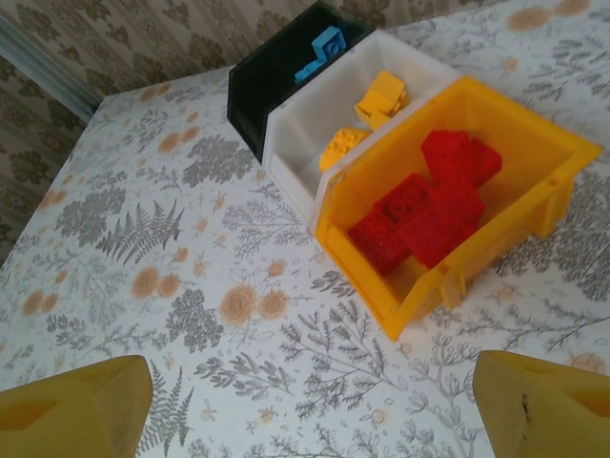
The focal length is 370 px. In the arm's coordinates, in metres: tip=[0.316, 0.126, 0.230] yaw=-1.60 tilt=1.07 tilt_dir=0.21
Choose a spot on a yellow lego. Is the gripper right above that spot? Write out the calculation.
Yellow lego: at (348, 137)
Going straight down, the gripper lands at: (437, 432)
Gap right in the image ≈ -0.031 m
Gap up in the image ≈ 0.272 m
Image right, in the arm's axes = (cos(yaw), sin(yaw)) = (cos(-1.60), sin(-1.60)) = (-0.029, -1.000)
Image up, in the arm's axes = (-sin(yaw), cos(yaw)) = (1.000, -0.029)
Move = gap right × image right + gap up × image up = -0.031 × (-0.029, -1.000) + 0.272 × (1.000, -0.029) = (0.273, 0.023) m
New position = tip + move = (0.316, 0.126) + (0.273, 0.023) = (0.589, 0.149) m
Length of the move = √(0.273² + 0.023²) = 0.274 m
Lined up (within 0.02 m)? 0.274 ≥ 0.02, so no
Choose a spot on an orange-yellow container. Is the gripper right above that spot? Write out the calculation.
Orange-yellow container: at (526, 197)
Going straight down, the gripper lands at: (437, 432)
Gap right in the image ≈ 0.091 m
Gap up in the image ≈ 0.121 m
Image right, in the arm's axes = (cos(yaw), sin(yaw)) = (cos(-1.60), sin(-1.60)) = (-0.029, -1.000)
Image up, in the arm's axes = (-sin(yaw), cos(yaw)) = (1.000, -0.029)
Move = gap right × image right + gap up × image up = 0.091 × (-0.029, -1.000) + 0.121 × (1.000, -0.029) = (0.118, -0.095) m
New position = tip + move = (0.316, 0.126) + (0.118, -0.095) = (0.434, 0.031) m
Length of the move = √(0.118² + (-0.095)²) = 0.151 m
Lined up (within 0.02 m)? 0.151 ≥ 0.02, so no
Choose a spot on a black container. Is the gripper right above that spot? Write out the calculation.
Black container: at (261, 81)
Going straight down, the gripper lands at: (437, 432)
Gap right in the image ≈ -0.128 m
Gap up in the image ≈ 0.393 m
Image right, in the arm's axes = (cos(yaw), sin(yaw)) = (cos(-1.60), sin(-1.60)) = (-0.029, -1.000)
Image up, in the arm's axes = (-sin(yaw), cos(yaw)) = (1.000, -0.029)
Move = gap right × image right + gap up × image up = -0.128 × (-0.029, -1.000) + 0.393 × (1.000, -0.029) = (0.397, 0.117) m
New position = tip + move = (0.316, 0.126) + (0.397, 0.117) = (0.713, 0.243) m
Length of the move = √(0.397² + 0.117²) = 0.414 m
Lined up (within 0.02 m)? 0.414 ≥ 0.02, so no
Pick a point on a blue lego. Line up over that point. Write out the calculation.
Blue lego: at (329, 42)
Going straight down, the gripper lands at: (437, 432)
Gap right in the image ≈ -0.032 m
Gap up in the image ≈ 0.395 m
Image right, in the arm's axes = (cos(yaw), sin(yaw)) = (cos(-1.60), sin(-1.60)) = (-0.029, -1.000)
Image up, in the arm's axes = (-sin(yaw), cos(yaw)) = (1.000, -0.029)
Move = gap right × image right + gap up × image up = -0.032 × (-0.029, -1.000) + 0.395 × (1.000, -0.029) = (0.396, 0.021) m
New position = tip + move = (0.316, 0.126) + (0.396, 0.021) = (0.712, 0.147) m
Length of the move = √(0.396² + 0.021²) = 0.397 m
Lined up to begin with (within 0.02 m)? 0.397 ≥ 0.02, so no
